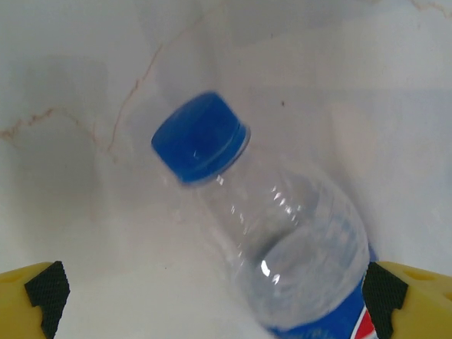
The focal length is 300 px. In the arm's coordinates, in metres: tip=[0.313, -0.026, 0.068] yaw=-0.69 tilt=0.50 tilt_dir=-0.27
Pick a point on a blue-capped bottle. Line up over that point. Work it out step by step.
Blue-capped bottle: pixel (260, 211)
Spot straight below the gripper: (161, 215)
Offset right in the picture ≈ 0.054 m
Offset up in the picture ≈ -0.009 m
Picture right, in the arm's axes = (cos(yaw), sin(yaw)) = (cos(-0.69), sin(-0.69)) = (0.771, -0.637)
Picture up, in the arm's axes = (-sin(yaw), cos(yaw)) = (0.637, 0.771)
Move = offset right × picture right + offset up × picture up = 0.054 × (0.771, -0.637) + (-0.009) × (0.637, 0.771) = (0.036, -0.041) m
New position = tip + move = (0.313, -0.026) + (0.036, -0.041) = (0.349, -0.067) m
Length of the move = √(0.036² + (-0.041)²) = 0.055 m
Lined up to begin with (within 0.02 m)? 0.055 ≥ 0.02, so no
